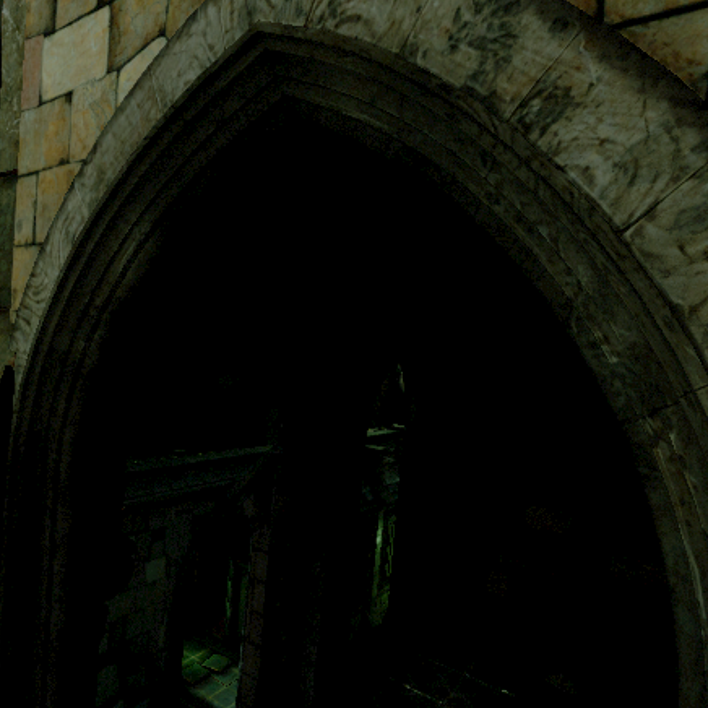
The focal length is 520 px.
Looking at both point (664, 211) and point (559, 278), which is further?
point (559, 278)

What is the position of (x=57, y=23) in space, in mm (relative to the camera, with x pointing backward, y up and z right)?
(-2899, 1765, -1593)

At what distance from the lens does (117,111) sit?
245 cm

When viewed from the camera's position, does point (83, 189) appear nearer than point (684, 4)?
No

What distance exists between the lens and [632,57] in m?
1.28

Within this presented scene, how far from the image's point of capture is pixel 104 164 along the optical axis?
2478 millimetres

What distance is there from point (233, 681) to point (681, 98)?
20.3m

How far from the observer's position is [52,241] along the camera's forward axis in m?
2.72

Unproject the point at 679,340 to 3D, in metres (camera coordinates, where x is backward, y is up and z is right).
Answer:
(-1.15, 0.03, 0.72)

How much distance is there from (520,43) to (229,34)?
1.16 m

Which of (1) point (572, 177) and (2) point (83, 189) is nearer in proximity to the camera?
(1) point (572, 177)

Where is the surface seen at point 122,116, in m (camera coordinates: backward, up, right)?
(-2.42, 1.07, -1.05)

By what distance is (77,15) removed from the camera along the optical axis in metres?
2.79

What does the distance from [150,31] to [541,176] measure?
2.03 metres

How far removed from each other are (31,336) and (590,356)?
274 cm

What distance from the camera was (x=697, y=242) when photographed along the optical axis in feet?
3.85

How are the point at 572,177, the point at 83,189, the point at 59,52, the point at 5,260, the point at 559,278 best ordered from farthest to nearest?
the point at 5,260 > the point at 59,52 > the point at 83,189 > the point at 559,278 > the point at 572,177

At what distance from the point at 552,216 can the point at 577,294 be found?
8.6 inches

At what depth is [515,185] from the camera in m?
1.49

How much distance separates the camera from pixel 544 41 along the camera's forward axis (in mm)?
1393

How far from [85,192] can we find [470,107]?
6.44 ft

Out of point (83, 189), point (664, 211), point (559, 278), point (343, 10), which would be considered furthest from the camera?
point (83, 189)

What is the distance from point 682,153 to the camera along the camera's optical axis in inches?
47.5
